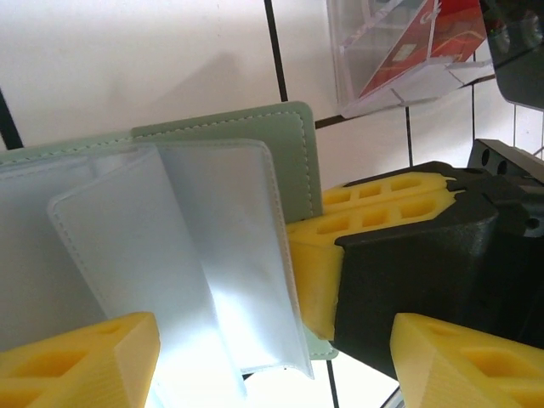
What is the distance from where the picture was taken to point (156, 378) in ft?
0.33

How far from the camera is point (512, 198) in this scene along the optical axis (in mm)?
84

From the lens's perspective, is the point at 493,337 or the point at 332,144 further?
the point at 332,144

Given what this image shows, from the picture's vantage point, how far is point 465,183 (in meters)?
0.10

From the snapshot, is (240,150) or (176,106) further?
(176,106)

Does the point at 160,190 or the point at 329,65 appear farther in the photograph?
the point at 329,65

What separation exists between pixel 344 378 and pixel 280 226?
15.0 cm

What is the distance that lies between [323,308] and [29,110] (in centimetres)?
10.0

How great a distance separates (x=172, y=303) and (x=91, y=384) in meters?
0.04

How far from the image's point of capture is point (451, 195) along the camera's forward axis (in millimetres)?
96

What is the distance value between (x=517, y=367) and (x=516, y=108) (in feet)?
1.16

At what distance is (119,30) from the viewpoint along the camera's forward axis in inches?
4.07

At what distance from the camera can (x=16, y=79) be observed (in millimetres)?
89

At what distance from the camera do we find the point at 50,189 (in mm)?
88

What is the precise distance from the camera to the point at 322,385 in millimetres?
187

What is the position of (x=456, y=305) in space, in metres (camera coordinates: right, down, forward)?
(0.048, 0.026, 0.087)

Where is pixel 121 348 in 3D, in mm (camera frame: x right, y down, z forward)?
(-33, 31, 74)

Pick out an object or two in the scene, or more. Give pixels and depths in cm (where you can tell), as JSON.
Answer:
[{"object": "red credit card", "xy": [416, 42], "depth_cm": 14.2}, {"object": "clear plastic tray", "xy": [374, 85]}]
